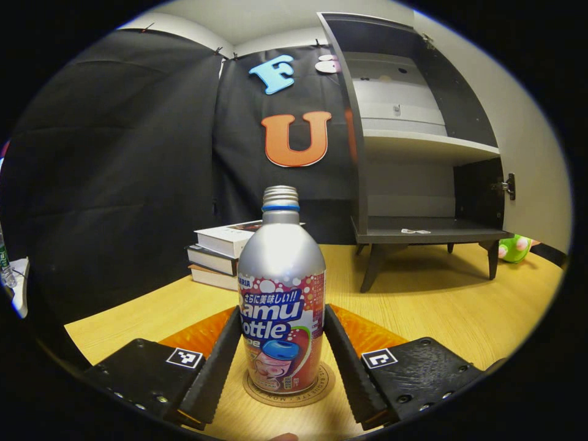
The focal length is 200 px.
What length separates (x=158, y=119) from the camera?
1.748 feet

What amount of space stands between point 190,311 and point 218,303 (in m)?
0.058

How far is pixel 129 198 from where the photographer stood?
0.511 m

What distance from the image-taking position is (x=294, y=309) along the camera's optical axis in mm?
95

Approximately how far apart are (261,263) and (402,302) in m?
0.312

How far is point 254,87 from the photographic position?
75.2 cm

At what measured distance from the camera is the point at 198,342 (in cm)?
7.8

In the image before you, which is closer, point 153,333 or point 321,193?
point 153,333

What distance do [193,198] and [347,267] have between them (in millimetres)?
629

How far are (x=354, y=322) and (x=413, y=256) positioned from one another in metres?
0.513

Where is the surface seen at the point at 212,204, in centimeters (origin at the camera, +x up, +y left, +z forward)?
(7.9, 34.5, 77.6)

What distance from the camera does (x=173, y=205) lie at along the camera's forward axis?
2.111 ft

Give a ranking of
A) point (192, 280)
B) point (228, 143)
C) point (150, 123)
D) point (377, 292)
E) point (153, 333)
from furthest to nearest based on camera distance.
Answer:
point (228, 143) > point (150, 123) > point (192, 280) > point (377, 292) > point (153, 333)

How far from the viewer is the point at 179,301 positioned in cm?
30.5

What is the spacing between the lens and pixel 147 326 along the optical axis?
0.664 feet

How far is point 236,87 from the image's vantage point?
73.9cm

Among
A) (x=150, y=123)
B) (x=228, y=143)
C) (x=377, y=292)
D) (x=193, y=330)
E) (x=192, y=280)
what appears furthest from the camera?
(x=228, y=143)

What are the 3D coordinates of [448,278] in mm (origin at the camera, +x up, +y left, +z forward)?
(-150, -359, 330)

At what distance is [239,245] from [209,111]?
0.767 meters

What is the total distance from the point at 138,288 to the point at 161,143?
0.639 metres

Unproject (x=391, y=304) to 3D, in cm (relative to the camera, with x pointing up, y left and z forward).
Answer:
(-16.5, -17.3, 28.5)

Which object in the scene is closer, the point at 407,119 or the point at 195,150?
the point at 407,119
